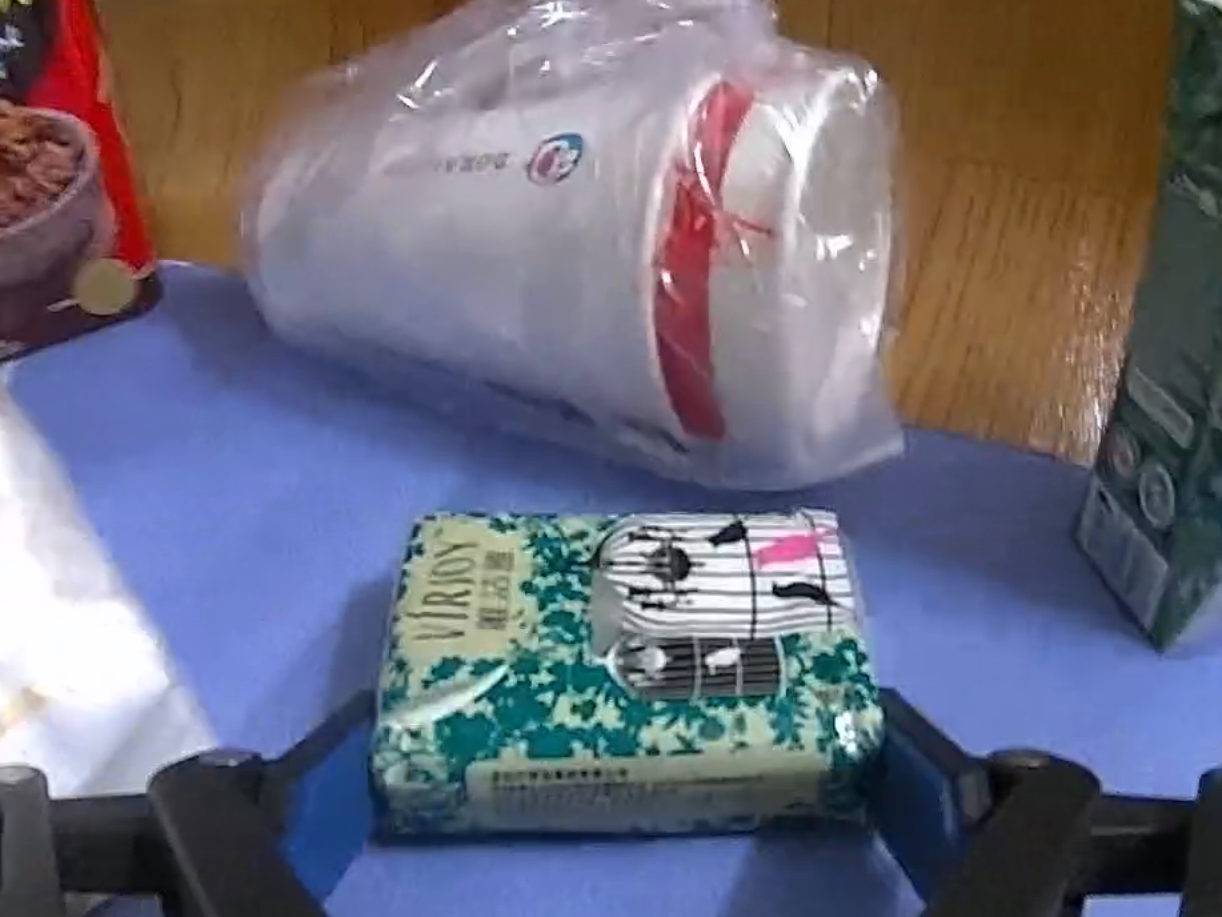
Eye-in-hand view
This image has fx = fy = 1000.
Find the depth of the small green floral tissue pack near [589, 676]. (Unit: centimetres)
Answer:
~13 centimetres
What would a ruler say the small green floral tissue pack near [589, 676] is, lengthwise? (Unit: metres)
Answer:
~0.06 metres
